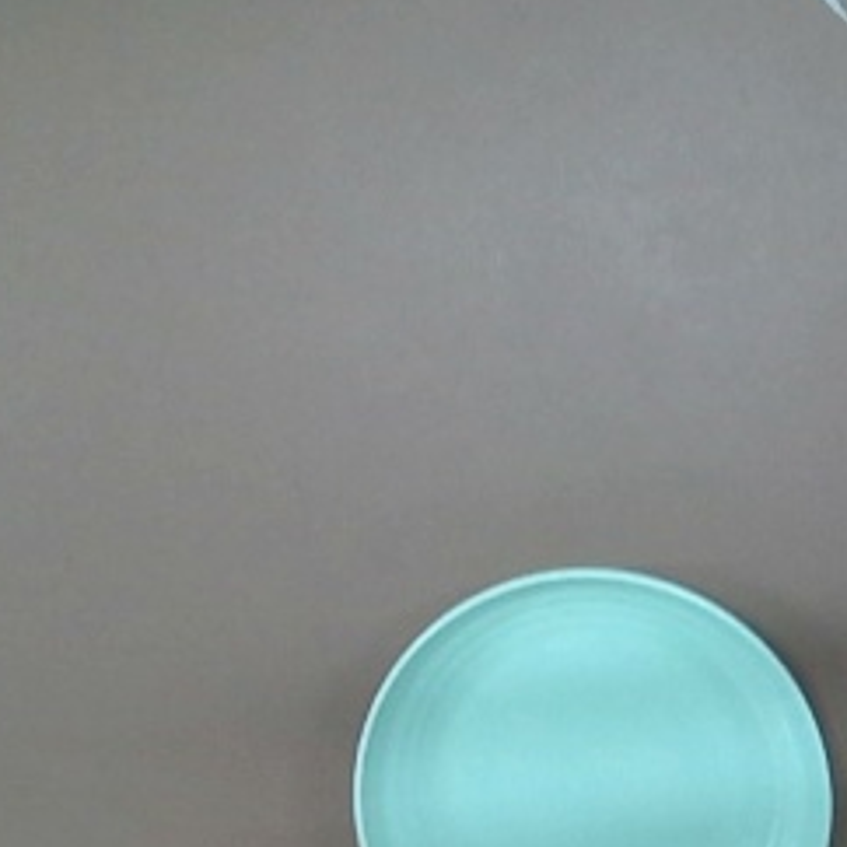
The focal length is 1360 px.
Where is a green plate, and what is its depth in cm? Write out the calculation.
Location: (593, 775)
Endpoints: (355, 801), (831, 801)
Apparent span = 831 - 355 = 476 px
Real span: about 19.8 cm
Depth = focal length * real span / apparent span = 1360 * 19.8 / 476 = 56.6 cm
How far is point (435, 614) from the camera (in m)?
0.583
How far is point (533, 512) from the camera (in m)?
0.572
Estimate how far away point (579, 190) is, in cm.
55.2
